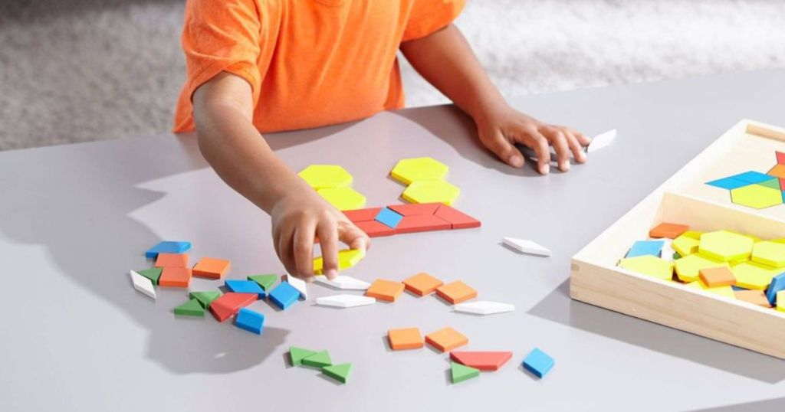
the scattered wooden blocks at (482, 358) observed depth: 4 feet
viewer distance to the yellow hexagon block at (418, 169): 5 feet
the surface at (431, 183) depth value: 5 feet
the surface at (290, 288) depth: 4 feet
